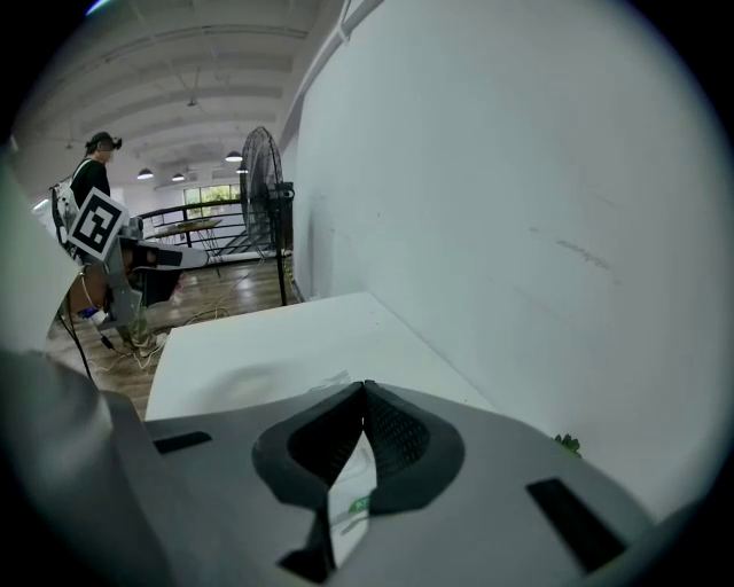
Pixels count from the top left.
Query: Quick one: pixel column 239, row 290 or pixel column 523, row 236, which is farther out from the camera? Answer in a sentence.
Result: That's pixel column 239, row 290.
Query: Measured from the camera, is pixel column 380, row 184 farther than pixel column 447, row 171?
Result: yes
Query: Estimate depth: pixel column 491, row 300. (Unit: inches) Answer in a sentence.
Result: Pixel column 491, row 300 sits about 10 in away.
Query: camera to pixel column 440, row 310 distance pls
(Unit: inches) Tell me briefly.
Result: About 14 in from the camera.
